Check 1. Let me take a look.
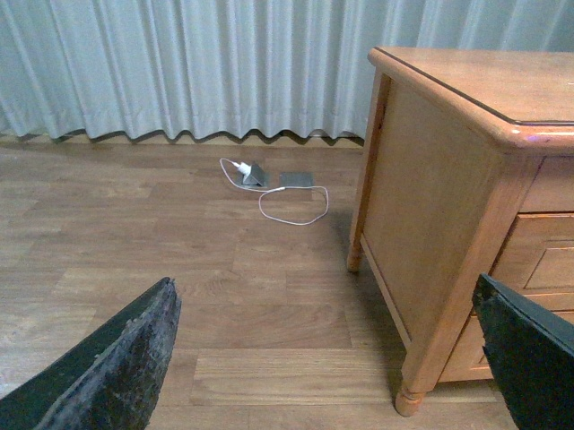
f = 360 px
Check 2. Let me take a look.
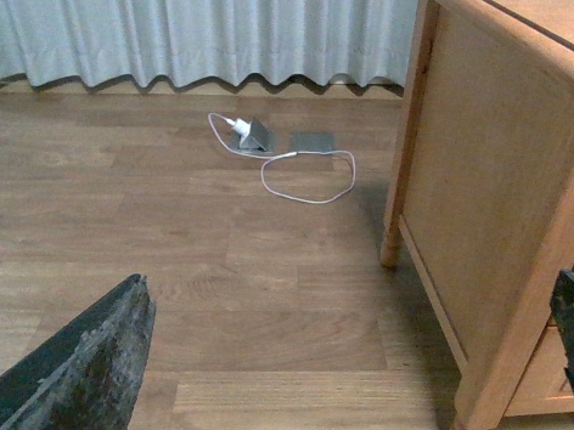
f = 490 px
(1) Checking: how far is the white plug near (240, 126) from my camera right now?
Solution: ~135.3 cm
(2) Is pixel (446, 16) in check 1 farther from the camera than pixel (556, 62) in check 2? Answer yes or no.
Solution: yes
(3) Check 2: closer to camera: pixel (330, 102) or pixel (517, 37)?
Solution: pixel (517, 37)
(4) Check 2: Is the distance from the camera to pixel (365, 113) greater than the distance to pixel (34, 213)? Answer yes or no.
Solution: yes
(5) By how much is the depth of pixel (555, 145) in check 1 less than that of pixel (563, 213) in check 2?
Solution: 6.5 cm
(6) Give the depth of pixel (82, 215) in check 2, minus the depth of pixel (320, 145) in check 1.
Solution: -63.1 cm
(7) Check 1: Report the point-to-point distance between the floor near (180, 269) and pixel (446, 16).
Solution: ~134.3 cm
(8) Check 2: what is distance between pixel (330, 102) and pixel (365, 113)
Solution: ~13.2 cm
